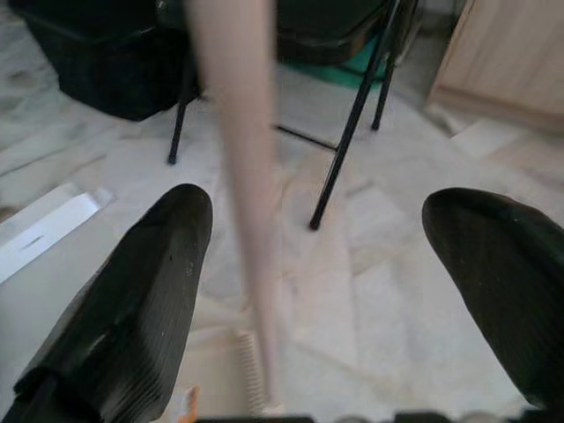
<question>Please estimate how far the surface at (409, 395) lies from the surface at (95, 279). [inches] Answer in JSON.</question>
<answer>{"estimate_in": 26.9}</answer>
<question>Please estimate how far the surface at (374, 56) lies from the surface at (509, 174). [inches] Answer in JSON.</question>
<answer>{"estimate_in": 22.4}</answer>
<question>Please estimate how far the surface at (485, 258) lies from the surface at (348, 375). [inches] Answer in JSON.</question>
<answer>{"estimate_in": 24.7}</answer>
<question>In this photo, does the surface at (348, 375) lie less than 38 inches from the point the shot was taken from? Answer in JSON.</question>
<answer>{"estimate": true}</answer>
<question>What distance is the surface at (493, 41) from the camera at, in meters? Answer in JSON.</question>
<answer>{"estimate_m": 0.958}</answer>
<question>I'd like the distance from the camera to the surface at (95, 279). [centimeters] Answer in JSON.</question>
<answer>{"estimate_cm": 6.4}</answer>
